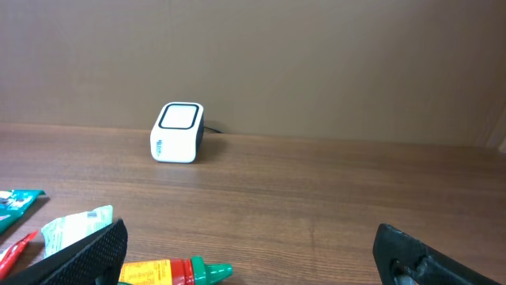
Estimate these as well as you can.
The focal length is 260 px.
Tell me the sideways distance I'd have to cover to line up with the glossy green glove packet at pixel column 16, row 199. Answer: 342 millimetres left
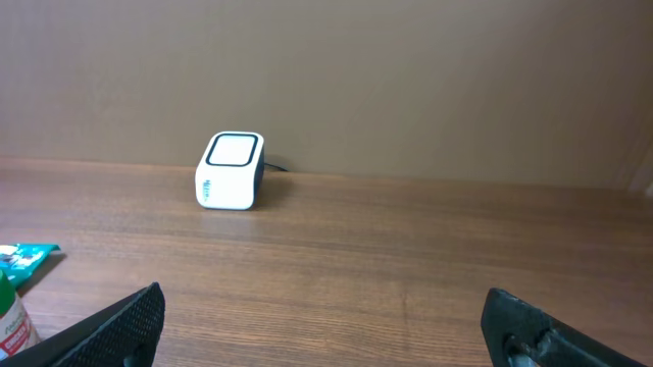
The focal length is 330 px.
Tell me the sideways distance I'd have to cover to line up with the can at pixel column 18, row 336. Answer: 226 millimetres left
